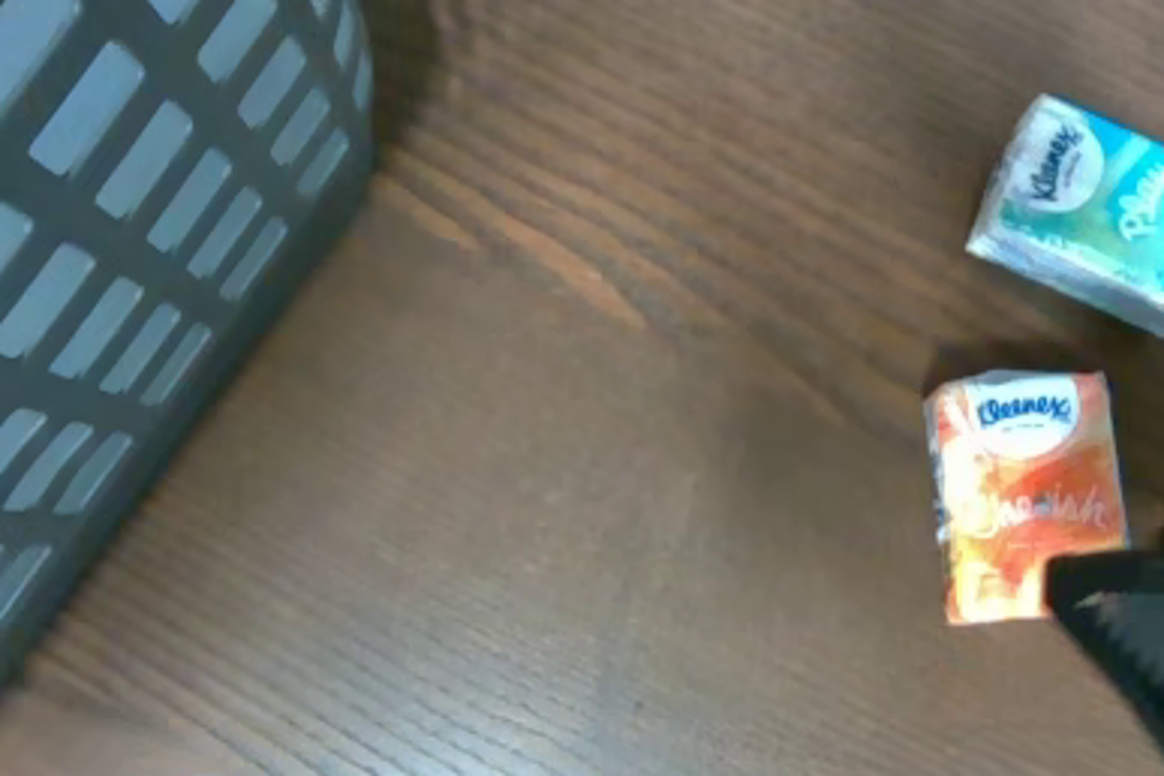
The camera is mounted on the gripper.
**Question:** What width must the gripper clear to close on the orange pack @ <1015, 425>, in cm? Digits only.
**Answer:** 5.6

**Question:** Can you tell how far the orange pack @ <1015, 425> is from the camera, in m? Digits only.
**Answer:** 0.298

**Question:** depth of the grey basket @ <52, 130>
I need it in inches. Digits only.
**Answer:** 7.0

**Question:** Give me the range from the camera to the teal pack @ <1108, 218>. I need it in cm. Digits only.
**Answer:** 30.6

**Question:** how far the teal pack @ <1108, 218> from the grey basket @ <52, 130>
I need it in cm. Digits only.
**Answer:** 27.9

